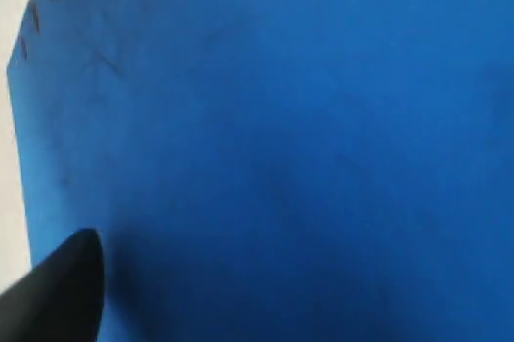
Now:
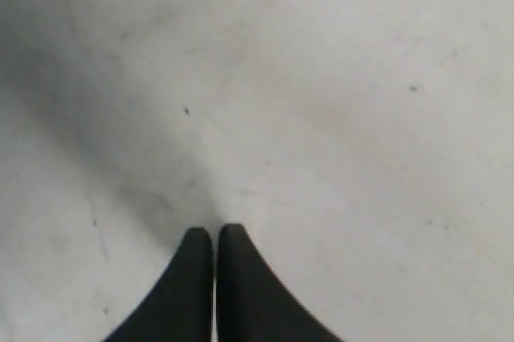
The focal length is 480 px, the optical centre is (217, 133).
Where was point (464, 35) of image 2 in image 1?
out of view
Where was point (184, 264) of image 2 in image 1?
on the gripper
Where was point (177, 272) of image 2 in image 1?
on the gripper
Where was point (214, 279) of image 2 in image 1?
on the gripper
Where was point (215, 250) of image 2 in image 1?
on the gripper
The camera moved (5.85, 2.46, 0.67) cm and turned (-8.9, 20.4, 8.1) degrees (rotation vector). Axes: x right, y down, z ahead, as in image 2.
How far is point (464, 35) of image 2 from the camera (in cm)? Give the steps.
In image 1: out of view, so can't triangulate
Depth ≈ 11.1 cm
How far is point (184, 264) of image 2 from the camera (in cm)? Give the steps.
In image 1: it moves with the camera, so can't triangulate
Depth ≈ 9.6 cm
